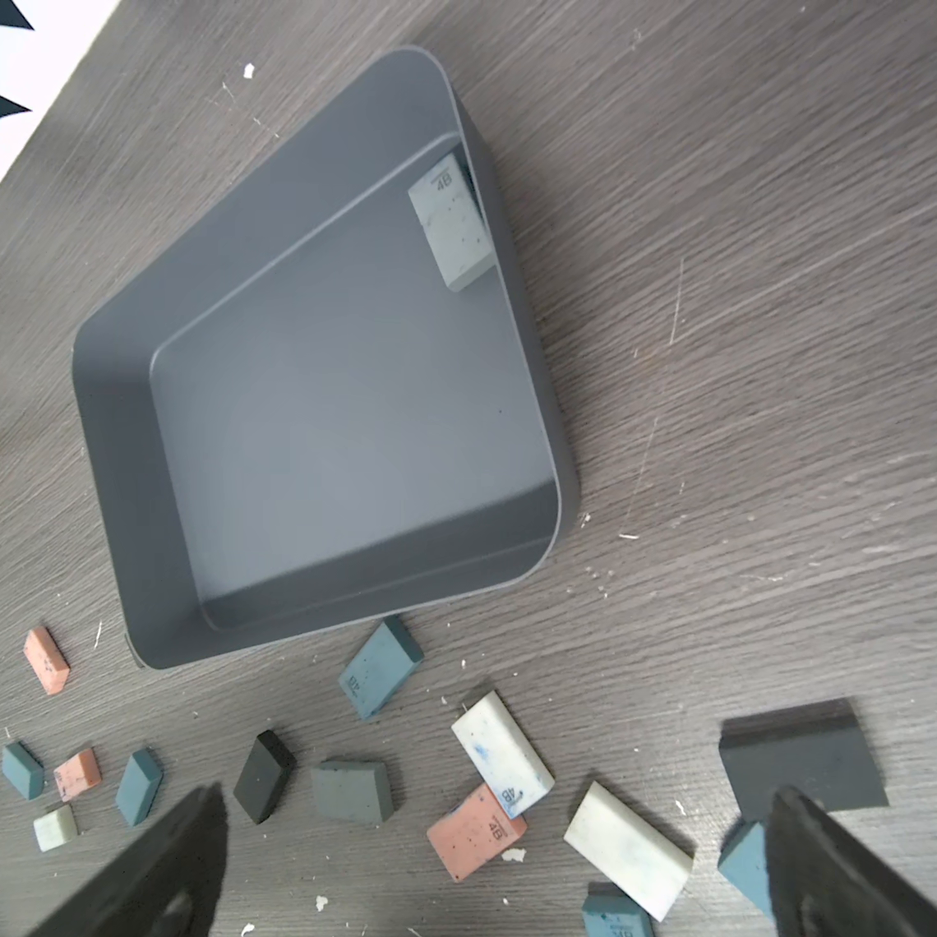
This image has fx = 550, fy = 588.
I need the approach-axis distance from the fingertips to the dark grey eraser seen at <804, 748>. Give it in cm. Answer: It's 6.9 cm.
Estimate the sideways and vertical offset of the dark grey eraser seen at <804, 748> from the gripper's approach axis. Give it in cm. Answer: Shift 9.9 cm to the right and 6.5 cm down.
